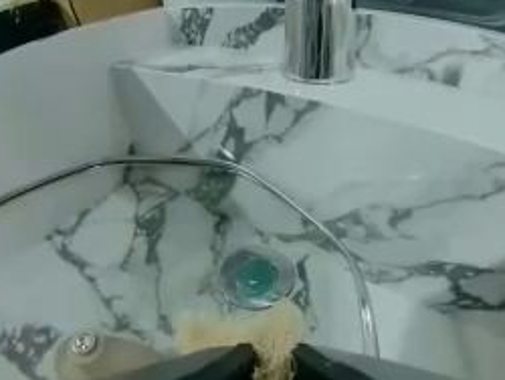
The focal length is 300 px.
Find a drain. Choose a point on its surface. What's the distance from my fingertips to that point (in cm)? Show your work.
Where the fingertips would meet: at (252, 340), depth ≈ 10.7 cm
Drain: at (257, 275), depth ≈ 22.8 cm
Ahead = object depth − fingertip depth = 22.8 − 10.7 = 12.1 cm
Right of the fingertips ≈ -0.4 cm
Down from the fingertips ≈ 0.8 cm
Distance = √(ahead² + right² + down²) = √(12.1² + (-0.4)² + 0.8²) = 12.1 cm
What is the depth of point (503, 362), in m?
0.157
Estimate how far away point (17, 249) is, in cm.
23.4
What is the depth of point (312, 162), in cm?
18.9
